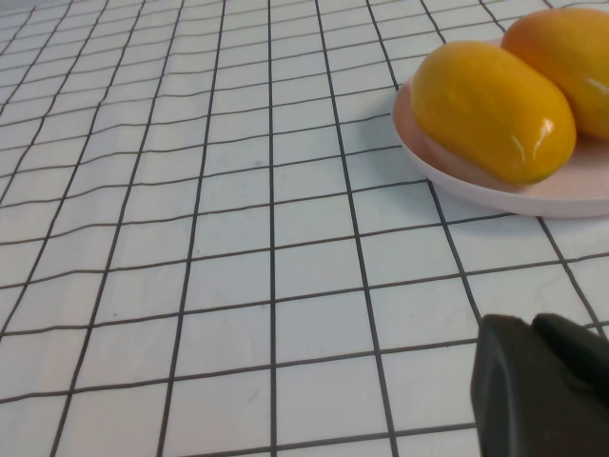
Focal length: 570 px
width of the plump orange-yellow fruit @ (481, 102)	59 millimeters
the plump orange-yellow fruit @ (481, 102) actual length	100 millimeters
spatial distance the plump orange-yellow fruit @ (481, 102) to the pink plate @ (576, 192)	72 millimeters
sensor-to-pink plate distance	311 millimeters
